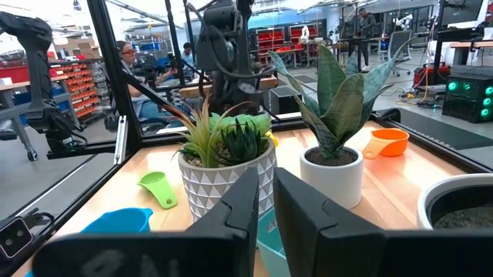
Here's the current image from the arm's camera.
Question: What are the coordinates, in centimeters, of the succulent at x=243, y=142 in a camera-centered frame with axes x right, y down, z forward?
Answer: (-0.3, 0.5, 28.7)

